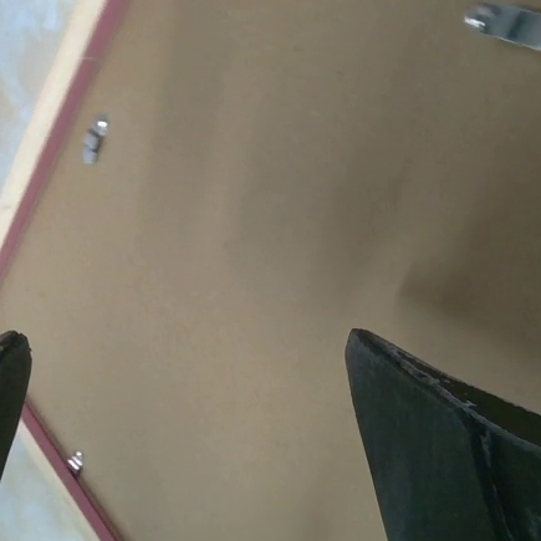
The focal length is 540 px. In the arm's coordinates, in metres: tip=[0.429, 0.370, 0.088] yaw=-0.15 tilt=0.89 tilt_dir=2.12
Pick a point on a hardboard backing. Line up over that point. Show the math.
Hardboard backing: pixel (412, 180)
Where the gripper would land: (294, 290)
Gap right in the picture: about 0.038 m
Gap up in the picture: about 0.042 m
Picture right, in the arm's axes = (cos(yaw), sin(yaw)) = (cos(-0.15), sin(-0.15)) = (0.989, -0.149)
Picture up, in the arm's axes = (-sin(yaw), cos(yaw)) = (0.149, 0.989)
Move = gap right * picture right + gap up * picture up = 0.038 * (0.989, -0.149) + 0.042 * (0.149, 0.989) = (0.044, 0.036) m
Target = tip + move = (0.429, 0.370) + (0.044, 0.036) = (0.473, 0.406) m
Length of the move = sqrt(0.044^2 + 0.036^2) = 0.057 m
Lined up already (within 0.02 m)? 0.057 >= 0.02, so no
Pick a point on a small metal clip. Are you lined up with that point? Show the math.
Small metal clip: pixel (517, 25)
Where the gripper would land: (294, 290)
Gap right in the picture: about 0.062 m
Gap up in the picture: about 0.083 m
Picture right, in the arm's axes = (cos(yaw), sin(yaw)) = (cos(-0.15), sin(-0.15)) = (0.989, -0.149)
Picture up, in the arm's axes = (-sin(yaw), cos(yaw)) = (0.149, 0.989)
Move = gap right * picture right + gap up * picture up = 0.062 * (0.989, -0.149) + 0.083 * (0.149, 0.989) = (0.074, 0.073) m
Target = tip + move = (0.429, 0.370) + (0.074, 0.073) = (0.503, 0.443) m
Length of the move = sqrt(0.074^2 + 0.073^2) = 0.104 m
Lined up (within 0.02 m)? 0.104 >= 0.02, so no
